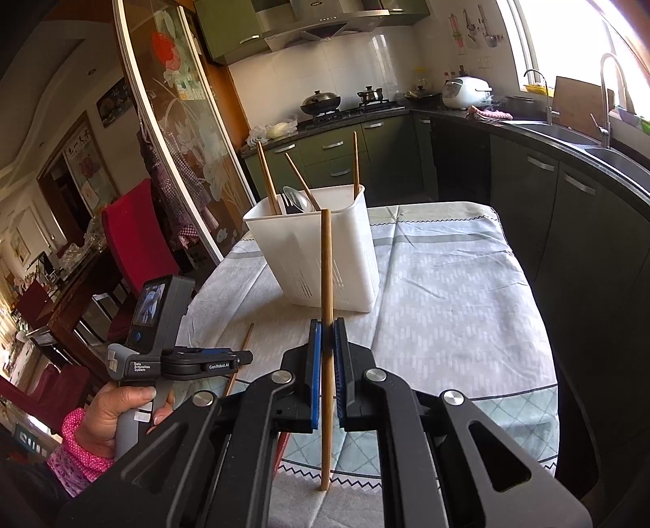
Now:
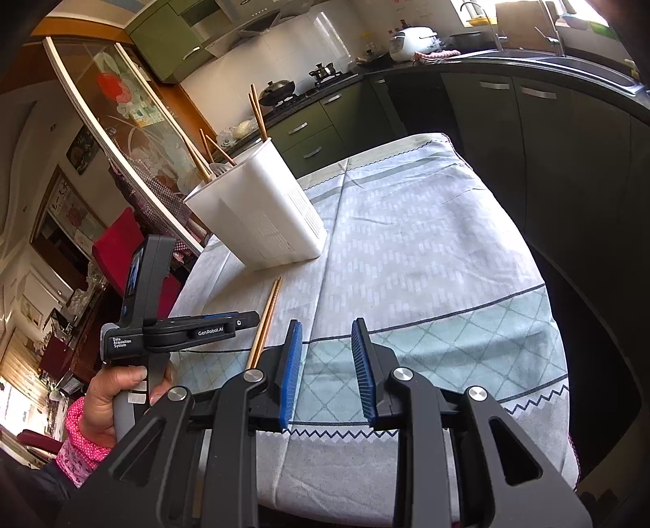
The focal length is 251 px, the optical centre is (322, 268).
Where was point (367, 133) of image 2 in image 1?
[397, 167]
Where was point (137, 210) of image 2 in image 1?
[155, 183]
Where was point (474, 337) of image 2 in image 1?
[500, 419]
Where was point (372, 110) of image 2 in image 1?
[408, 146]
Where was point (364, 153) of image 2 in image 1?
[415, 206]
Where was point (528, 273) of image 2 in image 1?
[547, 373]
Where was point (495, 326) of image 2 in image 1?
[516, 413]
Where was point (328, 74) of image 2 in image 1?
[375, 99]
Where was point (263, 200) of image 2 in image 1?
[342, 252]
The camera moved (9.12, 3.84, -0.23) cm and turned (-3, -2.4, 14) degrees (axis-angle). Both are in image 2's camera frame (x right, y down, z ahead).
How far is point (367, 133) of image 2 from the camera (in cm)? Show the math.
Match in image 1: (397, 167)
Lens distortion: too large to triangulate
Estimated depth ≈ 166.4 cm
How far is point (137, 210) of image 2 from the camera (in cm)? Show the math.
Match in image 1: (155, 183)
Lens distortion: too large to triangulate
Estimated depth ≈ 104.6 cm
